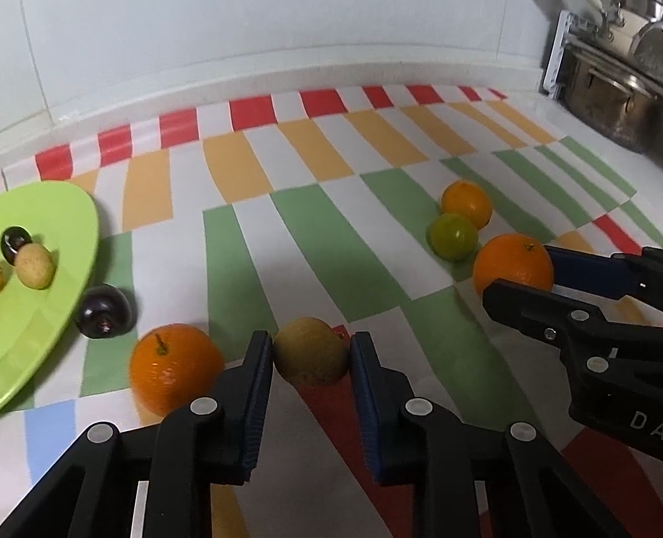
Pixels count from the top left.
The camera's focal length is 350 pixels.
Does the striped cloth at [348, 259] sit beyond the 10 inches mark from the camera?
a. No
b. Yes
a.
Does the dark plum at [104, 310] sit beyond the 10 inches mark from the camera?
a. Yes
b. No
b.
Does the small yellow-brown fruit at [311, 351] sit beyond the 10 inches mark from the camera?
a. No
b. Yes
a.
Does the surface at [531, 145] sit beyond the 5 inches mark from the camera?
a. Yes
b. No
a.
Does the surface at [581, 146] sit beyond the 30 inches mark from the camera?
a. Yes
b. No
b.
Does the surface at [165, 96] sit beyond the 6.2 inches mark from the camera?
a. No
b. Yes
b.
